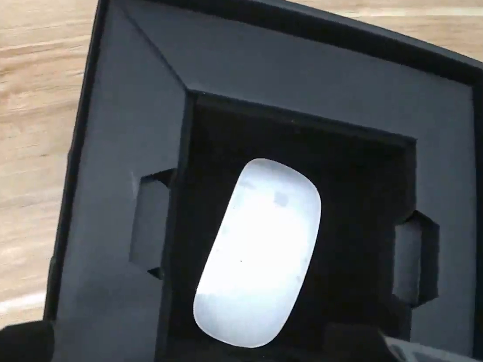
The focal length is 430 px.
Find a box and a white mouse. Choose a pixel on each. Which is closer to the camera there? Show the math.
Box: at (118, 80), depth ≈ 18.5 cm
White mouse: at (258, 251), depth ≈ 23.9 cm
Compare the depths: 18.5 < 23.9
Answer: box
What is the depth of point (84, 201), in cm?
17.4
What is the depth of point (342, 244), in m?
0.259
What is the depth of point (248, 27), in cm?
20.2
